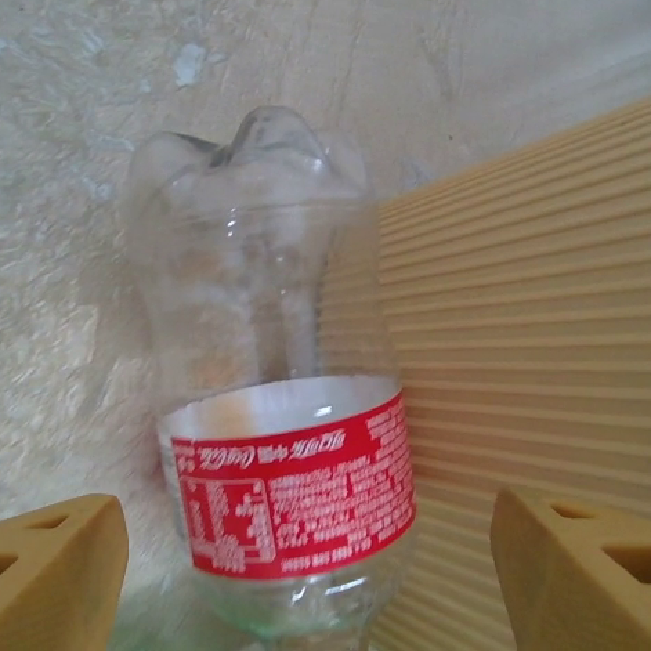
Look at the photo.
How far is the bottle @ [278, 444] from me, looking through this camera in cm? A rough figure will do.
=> 11 cm
